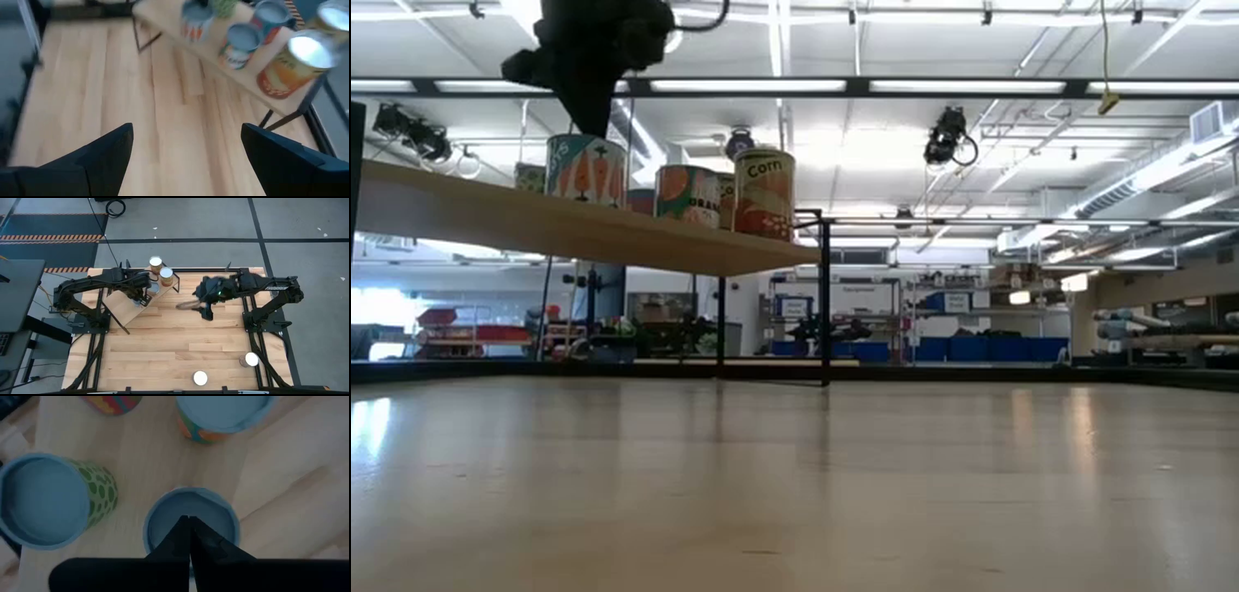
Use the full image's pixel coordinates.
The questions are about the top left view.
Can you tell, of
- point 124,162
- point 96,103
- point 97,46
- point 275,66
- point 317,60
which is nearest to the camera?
point 124,162

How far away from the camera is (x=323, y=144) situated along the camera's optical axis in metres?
0.420

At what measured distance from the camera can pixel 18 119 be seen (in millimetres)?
442

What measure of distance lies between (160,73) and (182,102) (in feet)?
0.356

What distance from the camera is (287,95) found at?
1.010ft

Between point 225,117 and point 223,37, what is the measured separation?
0.644ft

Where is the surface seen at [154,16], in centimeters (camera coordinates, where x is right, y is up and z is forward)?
(-4.2, 18.7, 40.2)

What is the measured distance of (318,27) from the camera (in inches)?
11.02

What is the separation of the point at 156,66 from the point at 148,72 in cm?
3.1

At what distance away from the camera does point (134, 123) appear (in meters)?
0.446

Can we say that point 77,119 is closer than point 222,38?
No

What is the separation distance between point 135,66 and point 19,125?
0.326 meters

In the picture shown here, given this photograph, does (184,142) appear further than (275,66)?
Yes

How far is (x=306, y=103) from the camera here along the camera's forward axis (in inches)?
11.16

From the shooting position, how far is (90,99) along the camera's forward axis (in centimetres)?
46.9

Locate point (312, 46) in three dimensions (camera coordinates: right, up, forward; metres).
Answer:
(0.197, 0.074, 0.249)

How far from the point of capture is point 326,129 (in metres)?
0.436
